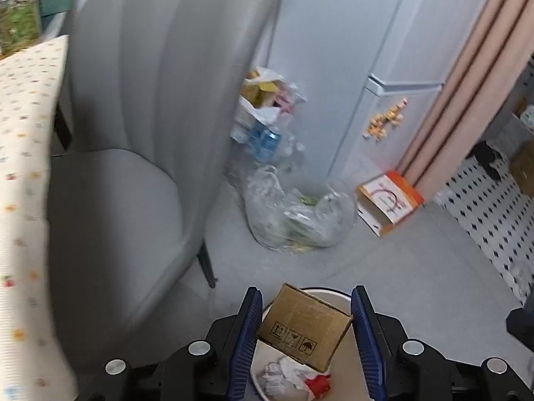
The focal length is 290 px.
<question>I'm wondering whether the small cardboard box at (303,326) is less wide than 80 mm. Write 1 for yes and 0 for no.</question>
<answer>1</answer>
